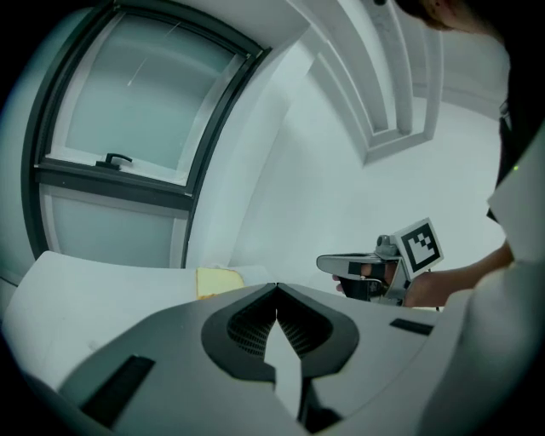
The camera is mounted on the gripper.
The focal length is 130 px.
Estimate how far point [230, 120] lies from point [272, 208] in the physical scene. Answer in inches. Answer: 15.2
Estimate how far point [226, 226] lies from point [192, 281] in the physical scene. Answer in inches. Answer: 7.7
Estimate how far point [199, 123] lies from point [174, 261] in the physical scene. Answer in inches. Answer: 29.8
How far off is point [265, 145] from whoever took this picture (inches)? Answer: 13.9
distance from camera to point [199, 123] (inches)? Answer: 17.7
